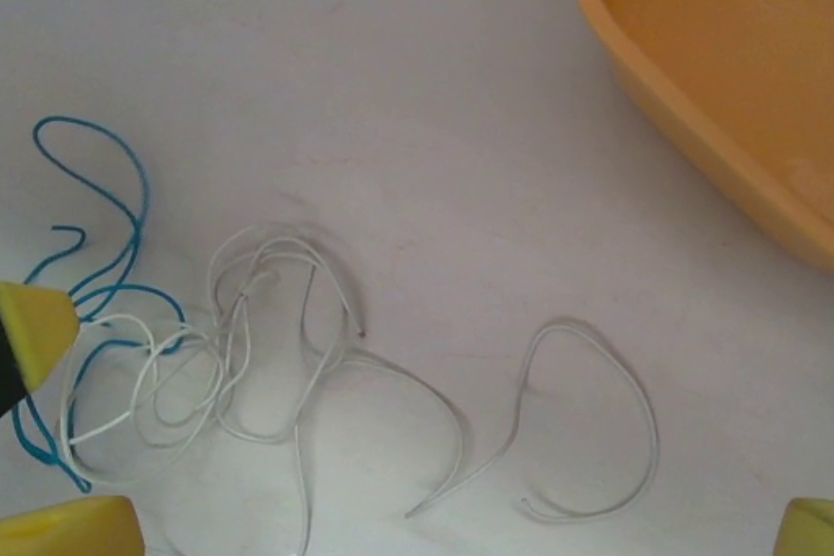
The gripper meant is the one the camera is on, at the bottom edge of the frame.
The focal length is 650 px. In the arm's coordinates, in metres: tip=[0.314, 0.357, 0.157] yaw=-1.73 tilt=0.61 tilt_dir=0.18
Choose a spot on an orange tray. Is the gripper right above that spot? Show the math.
Orange tray: pixel (699, 123)
Where the gripper would land: (545, 435)
Offset right in the picture ≈ 0.045 m
Offset up in the picture ≈ 0.085 m
Picture right, in the arm's axes = (cos(yaw), sin(yaw)) = (cos(-1.73), sin(-1.73)) = (-0.159, -0.987)
Picture up, in the arm's axes = (-sin(yaw), cos(yaw)) = (0.987, -0.159)
Move = offset right × picture right + offset up × picture up = 0.045 × (-0.159, -0.987) + 0.085 × (0.987, -0.159) = (0.077, -0.058) m
Target = tip + move = (0.314, 0.357) + (0.077, -0.058) = (0.391, 0.299) m
Length of the move = √(0.077² + (-0.058)²) = 0.096 m
Lined up (within 0.02 m)? 0.096 ≥ 0.02, so no
